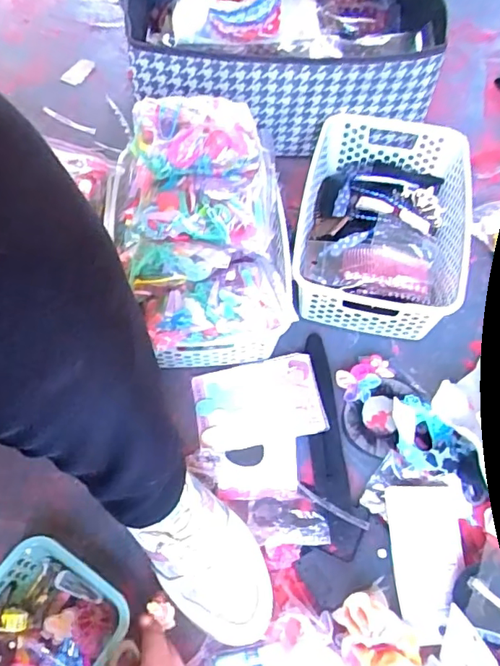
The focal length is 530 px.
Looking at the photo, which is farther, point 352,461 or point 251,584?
point 352,461

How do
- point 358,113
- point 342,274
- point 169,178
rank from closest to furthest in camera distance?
1. point 169,178
2. point 342,274
3. point 358,113

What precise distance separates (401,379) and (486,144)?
17.15 inches

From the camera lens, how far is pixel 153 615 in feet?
1.54

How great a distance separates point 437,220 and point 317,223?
157 millimetres

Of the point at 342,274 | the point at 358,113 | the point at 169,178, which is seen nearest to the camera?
the point at 169,178

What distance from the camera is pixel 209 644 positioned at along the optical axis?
1.628 ft

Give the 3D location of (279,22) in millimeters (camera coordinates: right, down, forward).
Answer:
(42, -430, 734)

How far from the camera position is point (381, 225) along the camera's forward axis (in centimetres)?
67.1

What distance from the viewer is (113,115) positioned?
0.86 meters

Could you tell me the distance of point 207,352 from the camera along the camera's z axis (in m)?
0.59

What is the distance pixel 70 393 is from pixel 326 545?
0.36 meters

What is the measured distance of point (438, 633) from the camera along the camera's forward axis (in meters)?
0.48

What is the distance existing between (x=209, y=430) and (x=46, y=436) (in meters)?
0.32

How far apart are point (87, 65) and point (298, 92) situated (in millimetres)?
439

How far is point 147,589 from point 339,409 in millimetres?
275

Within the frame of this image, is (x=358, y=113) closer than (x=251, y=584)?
No

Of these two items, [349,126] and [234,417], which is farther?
[349,126]

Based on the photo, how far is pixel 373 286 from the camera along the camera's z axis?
61.7 centimetres

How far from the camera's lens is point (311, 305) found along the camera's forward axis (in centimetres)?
62.4

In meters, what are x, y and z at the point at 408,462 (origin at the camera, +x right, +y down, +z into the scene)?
(0.166, 0.136, 0.556)

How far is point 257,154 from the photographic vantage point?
0.56m

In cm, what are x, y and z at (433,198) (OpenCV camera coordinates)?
(24.3, -17.9, 70.2)
